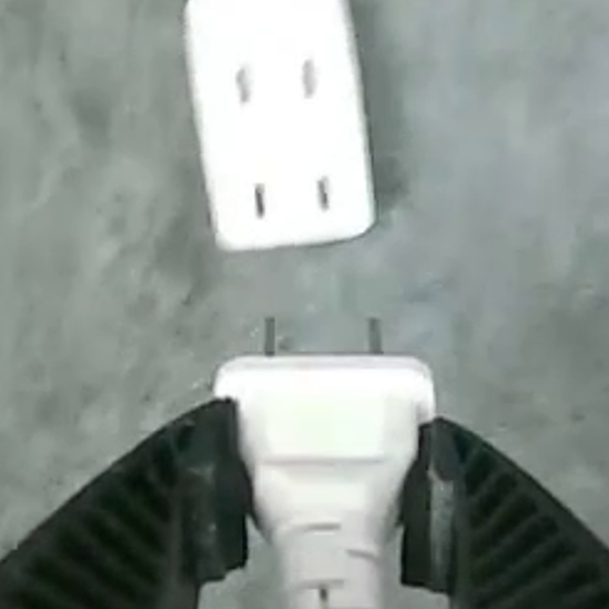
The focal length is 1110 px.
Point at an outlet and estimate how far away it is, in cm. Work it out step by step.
Pixel: (280, 122)
Edge pixels: (194, 100), (361, 79)
Span in pixels = √((361 − 194)² + (100 − 79)²) = 168 px
Physical span ≈ 3.1 cm
Distance = focal length × physical span ÷ span in pixels = 1110 × 3.1 ÷ 168 = 20.5 cm
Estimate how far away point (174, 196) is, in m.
0.229
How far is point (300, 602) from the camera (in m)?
0.115
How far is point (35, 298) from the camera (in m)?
0.233
